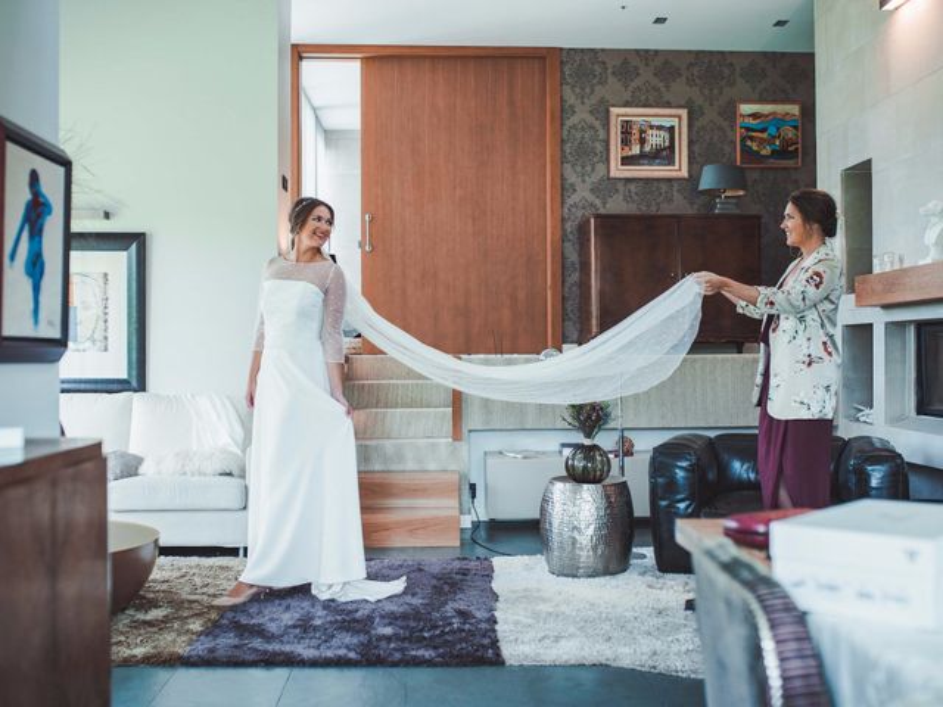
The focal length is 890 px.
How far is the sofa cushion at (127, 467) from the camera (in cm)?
469.5
